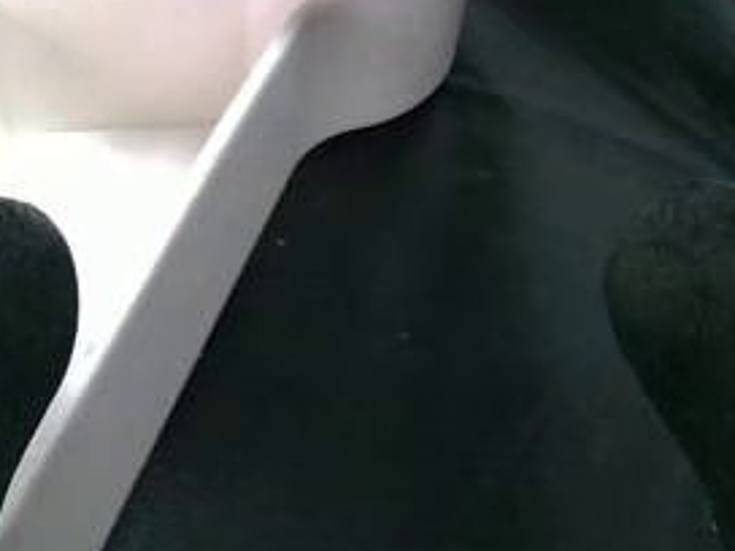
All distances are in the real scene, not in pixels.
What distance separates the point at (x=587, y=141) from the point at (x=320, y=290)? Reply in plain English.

Straight-line distance, the point at (x=587, y=141) to the point at (x=320, y=290): 0.061 m.

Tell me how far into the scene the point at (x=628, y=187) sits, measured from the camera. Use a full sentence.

The distance from the camera to the point at (x=628, y=187) is 0.199 m.

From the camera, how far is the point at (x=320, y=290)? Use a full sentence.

The point at (x=320, y=290) lies at roughly 0.183 m from the camera.

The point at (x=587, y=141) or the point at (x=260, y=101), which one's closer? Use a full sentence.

Comparing the point at (x=260, y=101) and the point at (x=587, y=141), the smaller distance from the camera belongs to the point at (x=260, y=101).

